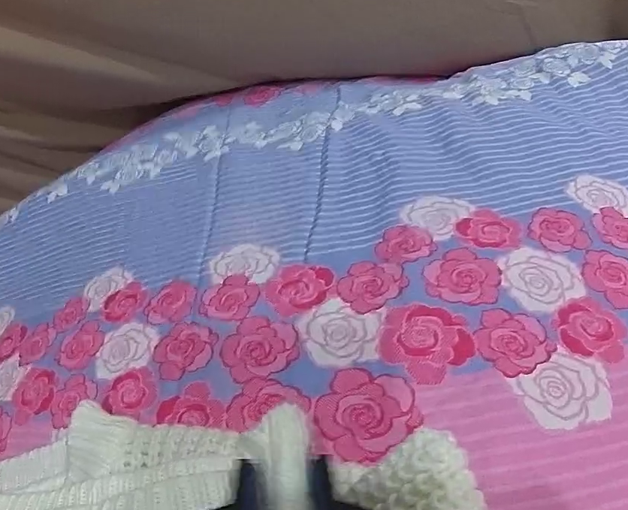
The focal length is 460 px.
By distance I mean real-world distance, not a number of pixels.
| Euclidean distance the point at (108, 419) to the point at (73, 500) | 3.8 cm |
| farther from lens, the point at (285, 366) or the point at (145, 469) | the point at (285, 366) |
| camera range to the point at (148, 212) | 30.9 cm |
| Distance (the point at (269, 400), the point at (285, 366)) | 1.7 cm |
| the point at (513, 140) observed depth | 26.7 cm |
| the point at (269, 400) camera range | 17.5 cm |
